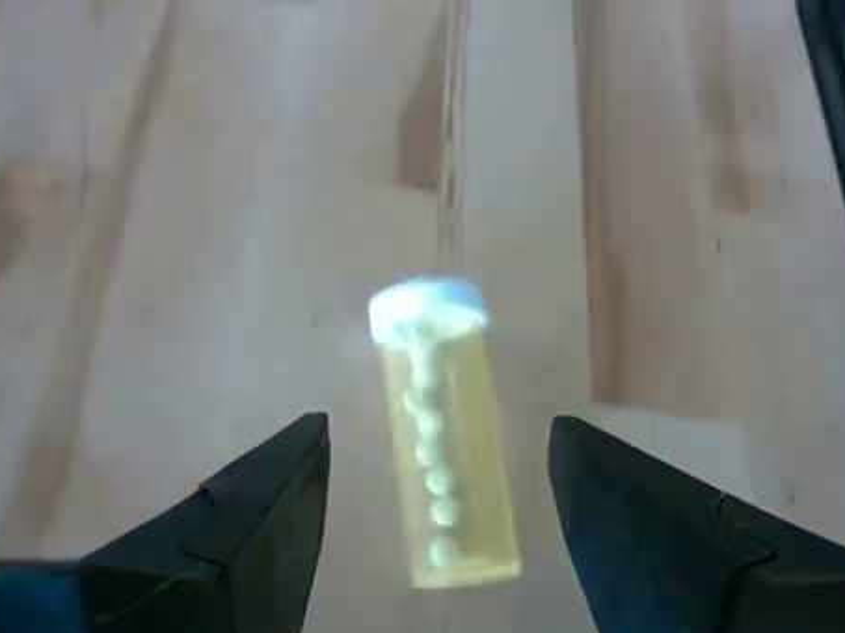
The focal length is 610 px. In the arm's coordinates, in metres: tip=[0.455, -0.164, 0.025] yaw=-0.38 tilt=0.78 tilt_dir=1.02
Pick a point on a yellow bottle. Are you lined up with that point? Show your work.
Yellow bottle: pixel (447, 444)
Spot straight below the gripper: (414, 482)
Gap right in the picture ≈ 0.007 m
Gap up in the picture ≈ 0.008 m
Picture right, in the arm's axes = (cos(yaw), sin(yaw)) = (cos(-0.38), sin(-0.38)) = (0.929, -0.371)
Picture up, in the arm's axes = (-sin(yaw), cos(yaw)) = (0.371, 0.929)
Move = gap right * picture right + gap up * picture up = 0.007 * (0.929, -0.371) + 0.008 * (0.371, 0.929) = (0.009, 0.005) m
Goal = tip + move = (0.455, -0.164) + (0.009, 0.005) = (0.464, -0.159) m
Distance to move = sqrt(0.009^2 + 0.005^2) = 0.010 m
Lined up (within 0.02 m)? 0.010 < 0.02, so yes
